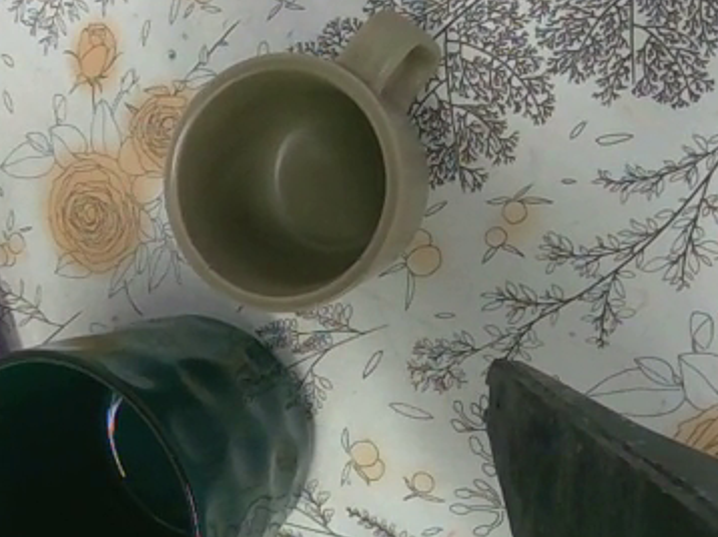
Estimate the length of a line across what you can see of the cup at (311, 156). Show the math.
Physical size: about 6.2 cm
Edge pixels: (275, 54), (356, 283)
Size in pixels = sqrt((356 - 275)^2 + (283 - 54)^2) = 243 px
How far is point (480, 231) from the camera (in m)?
0.255
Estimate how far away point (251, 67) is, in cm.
22.4
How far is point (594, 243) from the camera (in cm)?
24.2
